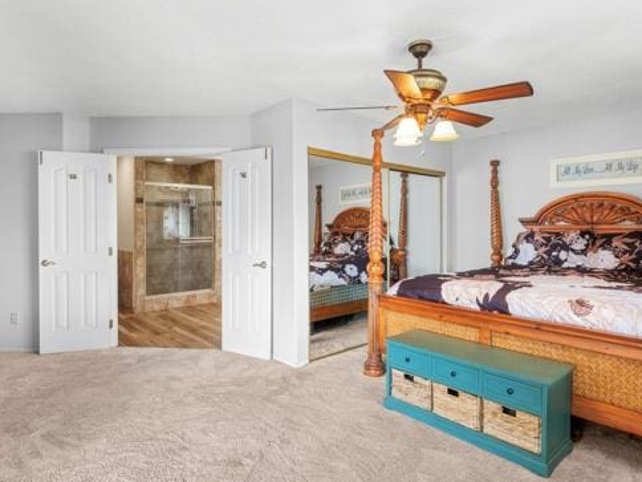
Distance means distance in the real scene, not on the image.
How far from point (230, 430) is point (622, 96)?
4239 mm

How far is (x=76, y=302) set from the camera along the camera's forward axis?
4320 mm

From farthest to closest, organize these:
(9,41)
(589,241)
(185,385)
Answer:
(589,241)
(185,385)
(9,41)

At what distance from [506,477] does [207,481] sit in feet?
4.85

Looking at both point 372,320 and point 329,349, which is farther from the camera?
point 329,349

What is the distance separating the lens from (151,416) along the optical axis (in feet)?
9.32

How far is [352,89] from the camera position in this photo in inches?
137

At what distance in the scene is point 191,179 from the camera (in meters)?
6.82

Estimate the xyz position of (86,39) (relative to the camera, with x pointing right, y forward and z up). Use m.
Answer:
(-1.46, 2.62, 1.26)

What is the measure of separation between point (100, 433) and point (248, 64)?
102 inches

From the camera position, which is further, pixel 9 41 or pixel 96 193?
pixel 96 193

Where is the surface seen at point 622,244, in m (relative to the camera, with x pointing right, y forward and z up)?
(2.82, 3.89, -0.03)

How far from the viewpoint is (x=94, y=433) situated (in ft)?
8.56

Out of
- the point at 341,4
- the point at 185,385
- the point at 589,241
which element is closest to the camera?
the point at 341,4

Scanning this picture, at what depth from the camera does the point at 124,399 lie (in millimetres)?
3121

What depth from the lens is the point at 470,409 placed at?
8.06 feet

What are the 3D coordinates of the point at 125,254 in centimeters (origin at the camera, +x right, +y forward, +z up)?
(-283, 618, -18)

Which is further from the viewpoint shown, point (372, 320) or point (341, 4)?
point (372, 320)

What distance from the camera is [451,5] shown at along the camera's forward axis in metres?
2.18

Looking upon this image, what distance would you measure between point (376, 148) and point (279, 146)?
91 centimetres

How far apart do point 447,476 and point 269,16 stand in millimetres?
2606

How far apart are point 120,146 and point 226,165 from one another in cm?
118

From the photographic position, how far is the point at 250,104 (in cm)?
394
